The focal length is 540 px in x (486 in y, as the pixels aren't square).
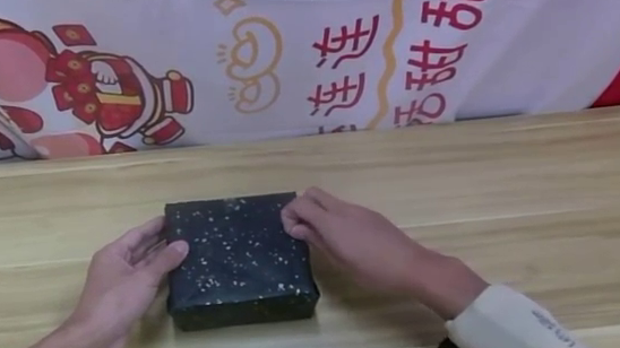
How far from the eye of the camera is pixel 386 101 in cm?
65.1

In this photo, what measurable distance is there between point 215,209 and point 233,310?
0.11 meters

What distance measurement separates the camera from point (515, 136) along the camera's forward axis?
695mm

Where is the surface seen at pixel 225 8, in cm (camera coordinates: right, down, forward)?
(-7.6, -16.4, 49.2)

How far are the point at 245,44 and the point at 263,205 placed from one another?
0.569 ft

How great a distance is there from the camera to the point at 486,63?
2.032ft

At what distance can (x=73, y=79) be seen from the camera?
0.56 meters

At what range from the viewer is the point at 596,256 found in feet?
1.89

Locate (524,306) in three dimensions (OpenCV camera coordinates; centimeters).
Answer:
(15.2, 10.5, 39.8)

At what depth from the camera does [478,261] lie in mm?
561

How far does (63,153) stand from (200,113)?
0.18 m

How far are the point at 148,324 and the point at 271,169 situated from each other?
234 millimetres

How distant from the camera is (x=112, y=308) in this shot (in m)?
0.41

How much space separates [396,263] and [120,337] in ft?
0.74

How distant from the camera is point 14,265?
1.737ft

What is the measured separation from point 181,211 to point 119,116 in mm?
189

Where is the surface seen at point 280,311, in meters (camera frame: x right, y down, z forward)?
(-0.026, 0.135, 0.472)

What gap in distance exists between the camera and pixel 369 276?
43.5 cm
